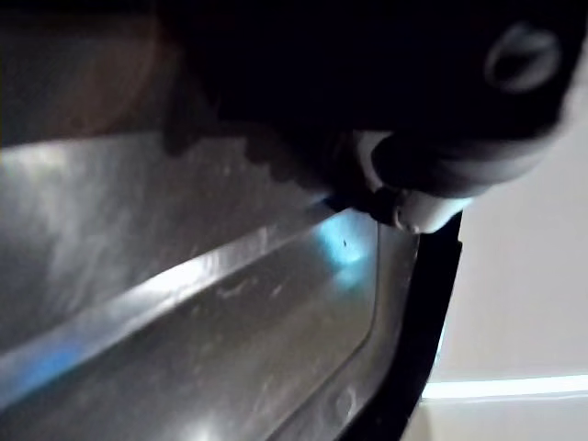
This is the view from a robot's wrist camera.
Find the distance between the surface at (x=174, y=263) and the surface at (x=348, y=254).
I'd say 7.4 centimeters.

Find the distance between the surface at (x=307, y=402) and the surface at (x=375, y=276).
I'd say 6.6 centimeters.

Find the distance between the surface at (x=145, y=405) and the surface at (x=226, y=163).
I'd say 6.9 centimeters.

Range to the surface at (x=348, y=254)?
About 12.5 centimeters.

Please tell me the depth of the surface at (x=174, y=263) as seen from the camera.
I'd estimate 7.4 centimeters.

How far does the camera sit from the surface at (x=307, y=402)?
Maybe 12.7 centimeters.

